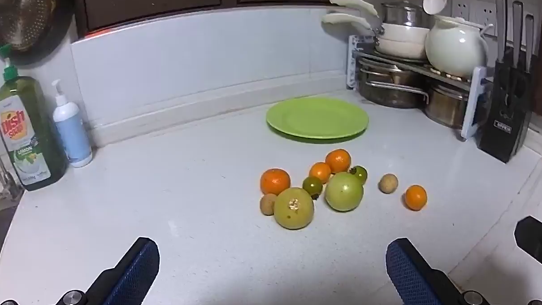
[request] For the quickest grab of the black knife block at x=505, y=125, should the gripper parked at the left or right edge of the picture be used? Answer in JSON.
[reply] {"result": "right"}
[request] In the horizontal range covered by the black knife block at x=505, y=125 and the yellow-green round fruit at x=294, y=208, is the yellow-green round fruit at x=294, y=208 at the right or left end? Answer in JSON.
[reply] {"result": "left"}
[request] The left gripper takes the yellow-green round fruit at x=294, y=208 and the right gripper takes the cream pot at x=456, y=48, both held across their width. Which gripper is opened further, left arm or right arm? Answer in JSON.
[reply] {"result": "right arm"}
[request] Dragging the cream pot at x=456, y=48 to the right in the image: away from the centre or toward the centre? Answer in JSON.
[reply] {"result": "away from the centre"}
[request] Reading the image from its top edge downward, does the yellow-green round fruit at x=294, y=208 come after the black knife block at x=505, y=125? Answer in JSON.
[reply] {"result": "yes"}
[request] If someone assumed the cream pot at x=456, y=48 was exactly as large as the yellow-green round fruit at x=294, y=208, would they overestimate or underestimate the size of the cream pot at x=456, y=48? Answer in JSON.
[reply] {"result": "underestimate"}
